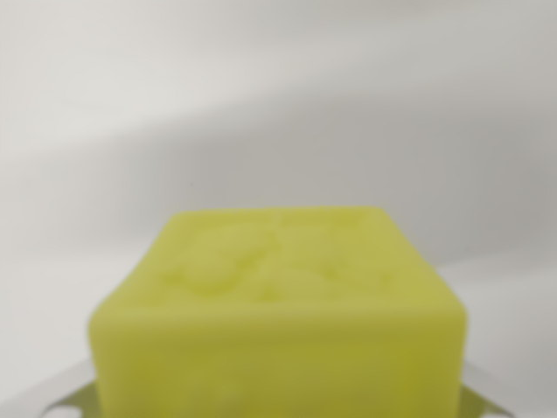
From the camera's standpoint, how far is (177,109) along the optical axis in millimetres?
158

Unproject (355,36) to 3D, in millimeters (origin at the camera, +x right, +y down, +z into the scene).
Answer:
(26, -58, 149)

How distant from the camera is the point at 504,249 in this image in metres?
0.167

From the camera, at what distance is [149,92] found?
0.157 metres

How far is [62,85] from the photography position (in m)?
0.157

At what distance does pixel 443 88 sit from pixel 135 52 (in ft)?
0.349

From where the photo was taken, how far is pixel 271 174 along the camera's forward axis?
0.163 m

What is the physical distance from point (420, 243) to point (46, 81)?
14.7 centimetres

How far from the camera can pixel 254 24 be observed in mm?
149

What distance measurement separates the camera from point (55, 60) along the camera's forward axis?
15.5 centimetres

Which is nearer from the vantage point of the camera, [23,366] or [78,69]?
[78,69]

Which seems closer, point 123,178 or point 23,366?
point 123,178

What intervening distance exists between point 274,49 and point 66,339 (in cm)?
14.1

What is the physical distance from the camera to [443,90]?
0.153m

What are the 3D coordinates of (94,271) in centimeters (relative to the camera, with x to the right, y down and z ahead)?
(-7.2, 2.4, 17.5)

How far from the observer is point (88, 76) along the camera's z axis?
0.156 meters

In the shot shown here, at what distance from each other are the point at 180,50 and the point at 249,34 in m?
0.024

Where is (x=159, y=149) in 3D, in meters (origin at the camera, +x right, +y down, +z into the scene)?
(-0.043, -0.021, 0.162)

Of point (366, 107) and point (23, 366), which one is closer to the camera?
point (366, 107)
